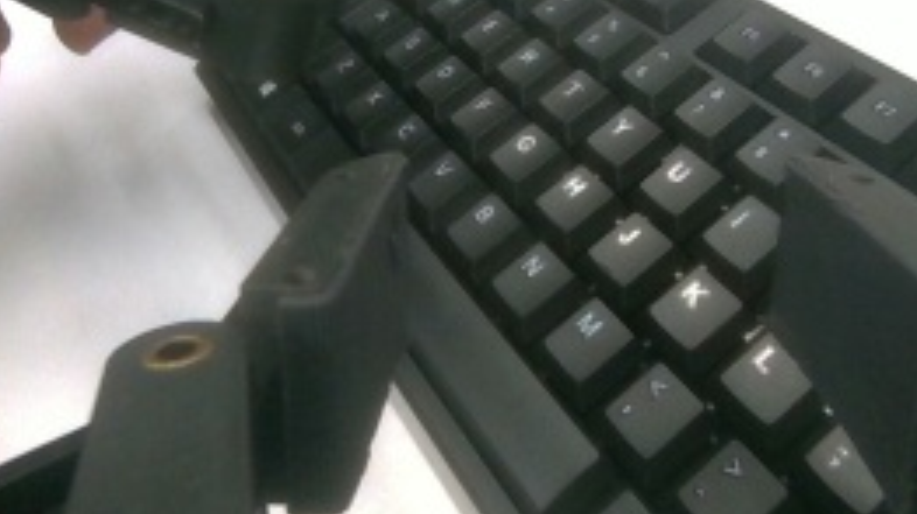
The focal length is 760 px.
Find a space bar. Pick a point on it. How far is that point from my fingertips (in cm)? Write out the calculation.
Where the fingertips would meet: pixel (584, 201), depth: about 11.2 cm
Space bar: pixel (544, 459), depth: about 13.7 cm
Ahead = object depth - fingertip depth = 13.7 - 11.2 = 2.5 cm
Right of the fingertips: about -0.5 cm
Down from the fingertips: about 4.8 cm
Straight-line distance = sqrt(ahead^2 + right^2 + down^2) = sqrt(2.5^2 + (-0.5)^2 + 4.8^2) = 5.4 cm
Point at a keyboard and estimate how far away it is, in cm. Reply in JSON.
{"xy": [603, 99], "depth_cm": 18.5}
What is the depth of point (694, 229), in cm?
16.0
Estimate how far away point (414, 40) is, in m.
0.219
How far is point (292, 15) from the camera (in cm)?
15.3
